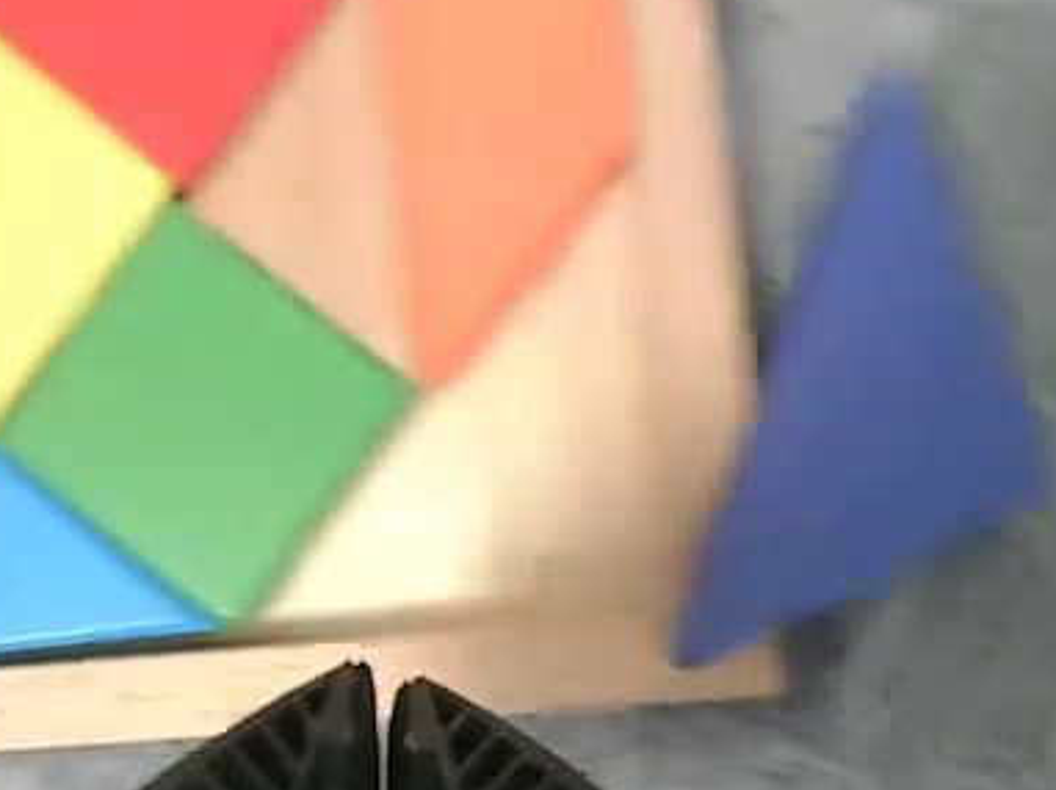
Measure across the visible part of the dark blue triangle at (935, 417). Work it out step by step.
True size ≈ 3.3 cm
Edges: (766, 361), (1041, 453)
Size in the image = √((1041 − 766)² + (453 − 361)²) = 290 px
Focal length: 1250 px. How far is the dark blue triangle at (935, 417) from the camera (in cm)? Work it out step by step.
Distance from the camera = focal length × true size / size in the image = 1250 × 3.3 / 290 = 14.2 cm
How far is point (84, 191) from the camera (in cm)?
15.3
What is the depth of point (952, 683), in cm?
14.7
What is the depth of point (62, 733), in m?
0.155
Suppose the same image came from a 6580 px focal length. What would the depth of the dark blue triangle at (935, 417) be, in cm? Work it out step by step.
Distance from the camera = focal length × true size / size in the image = 6580 × 3.3 / 290 = 74.9 cm
